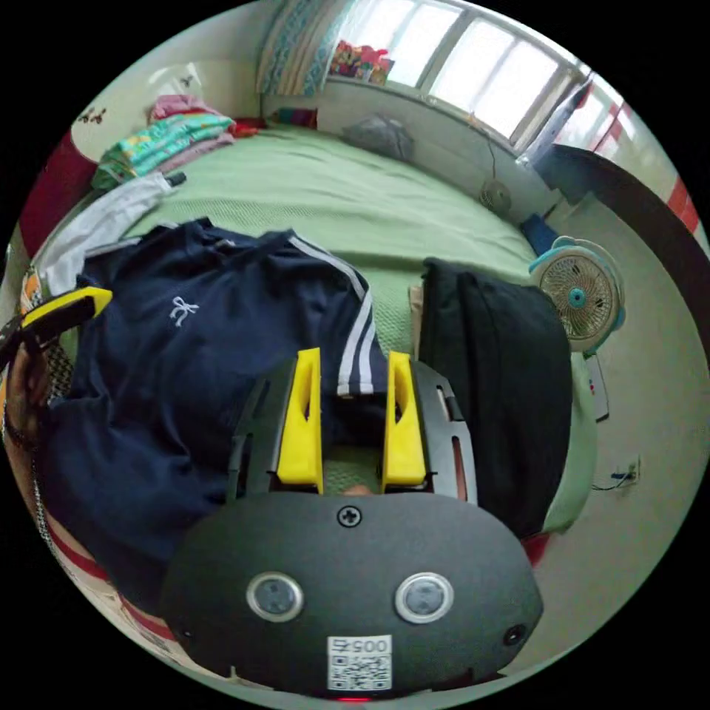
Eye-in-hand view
**please estimate depth for point (478, 441)
1: 9 in
2: 6 in**
2: 6 in

**In this picture, how far from the camera is point (250, 197)?
1: 5 in
2: 6 in
3: 9 in
4: 12 in**
4: 12 in

**What's the range from the camera to point (185, 254)?
1: 9 in
2: 6 in**
1: 9 in

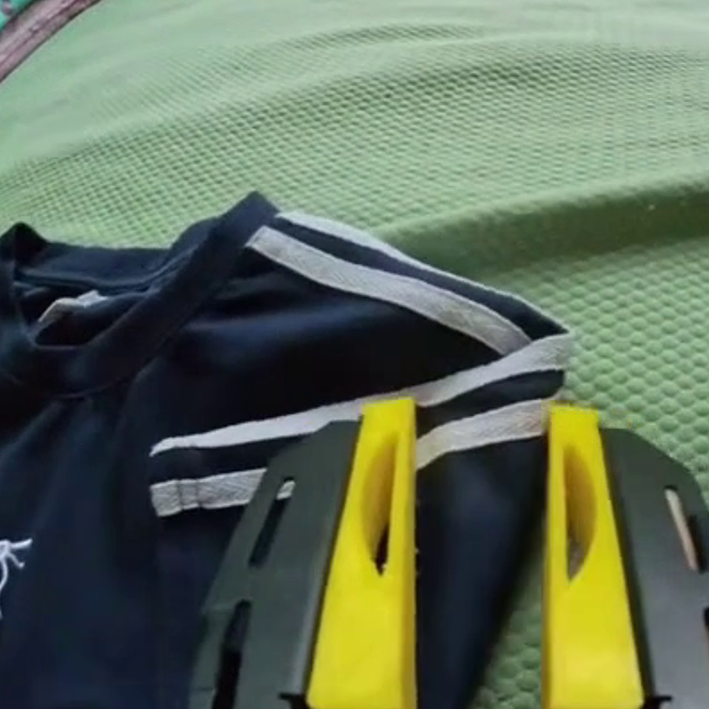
**please estimate depth for point (472, 247)
1: 16 in
2: 8 in**
2: 8 in

**In this picture, how far from the camera is point (409, 379)?
1: 26 in
2: 13 in
3: 6 in**
3: 6 in

**What's the range from the camera to point (490, 59)?
1: 18 in
2: 5 in
3: 7 in
4: 12 in**
4: 12 in

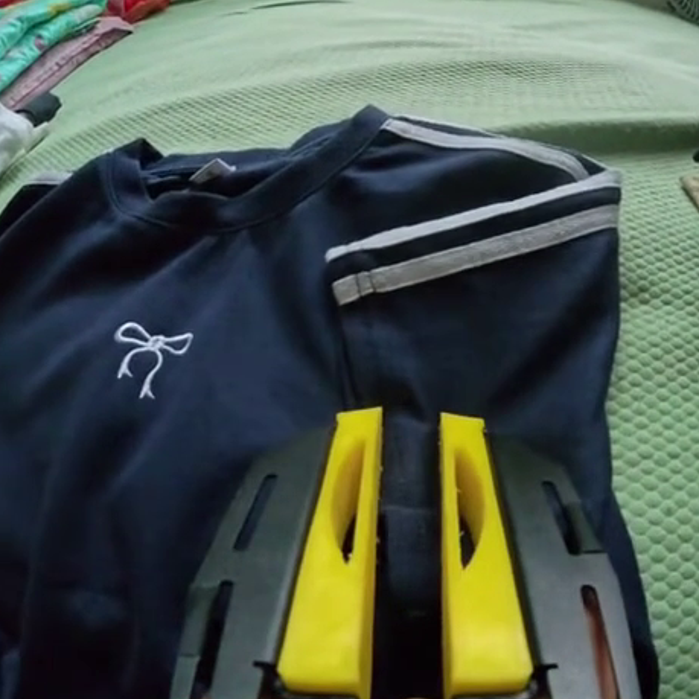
**please estimate depth for point (104, 250)
1: 5 in
2: 9 in
3: 18 in**
2: 9 in

**In this picture, how far from the camera is point (84, 457)?
1: 11 in
2: 6 in**
2: 6 in

**What's the range from the camera to point (384, 67)?
1: 7 in
2: 14 in**
2: 14 in

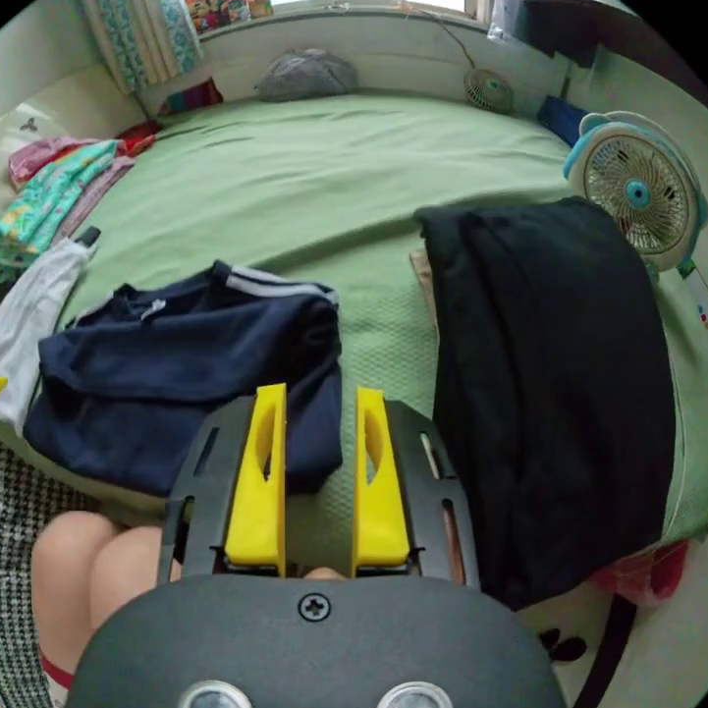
**please estimate depth for point (377, 165)
1: 9 in
2: 5 in
3: 3 in
4: 18 in**
4: 18 in

**In this picture, how far from the camera is point (340, 514)?
1: 8 in
2: 13 in
3: 5 in**
1: 8 in

**What's the range from the camera to point (89, 422)?
1: 26 in
2: 13 in
3: 9 in
4: 19 in**
3: 9 in

